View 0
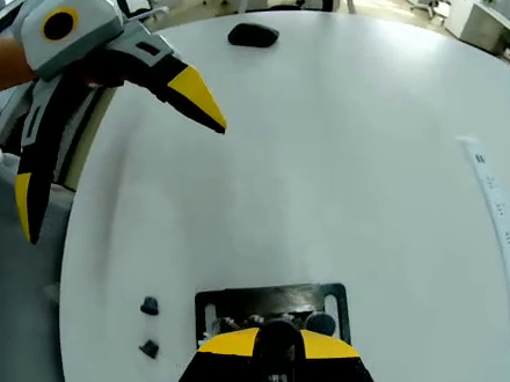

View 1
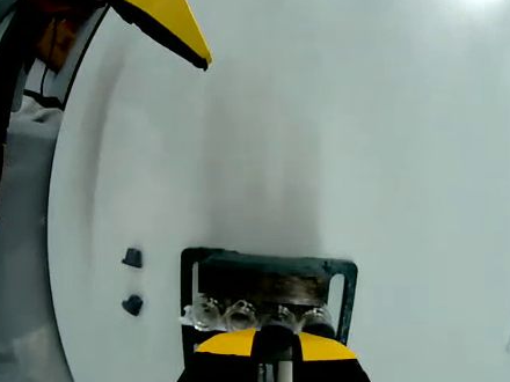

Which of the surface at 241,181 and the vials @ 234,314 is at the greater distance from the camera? surface at 241,181
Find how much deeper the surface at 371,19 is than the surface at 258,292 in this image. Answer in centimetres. 5.8
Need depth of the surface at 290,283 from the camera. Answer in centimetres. 13.5
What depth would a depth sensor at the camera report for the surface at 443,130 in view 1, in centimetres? 17.4
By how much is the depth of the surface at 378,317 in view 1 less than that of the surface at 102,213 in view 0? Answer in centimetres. 10.0
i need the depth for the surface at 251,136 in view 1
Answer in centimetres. 19.4
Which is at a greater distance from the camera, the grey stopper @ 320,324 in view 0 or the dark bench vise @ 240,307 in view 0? dark bench vise
